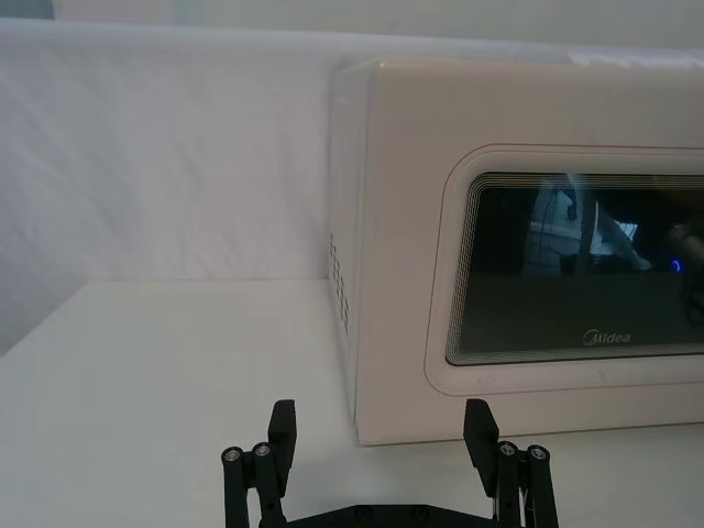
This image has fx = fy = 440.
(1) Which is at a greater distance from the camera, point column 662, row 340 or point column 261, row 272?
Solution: point column 261, row 272
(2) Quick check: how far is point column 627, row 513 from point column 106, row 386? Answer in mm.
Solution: 386 mm
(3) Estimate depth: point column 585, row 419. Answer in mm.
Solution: 307 mm
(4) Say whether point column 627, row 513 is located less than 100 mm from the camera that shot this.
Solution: no
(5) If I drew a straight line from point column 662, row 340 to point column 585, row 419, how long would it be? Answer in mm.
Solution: 75 mm
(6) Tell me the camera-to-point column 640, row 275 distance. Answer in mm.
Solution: 273 mm
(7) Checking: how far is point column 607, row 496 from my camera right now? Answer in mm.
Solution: 268 mm
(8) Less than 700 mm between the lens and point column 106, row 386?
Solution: yes
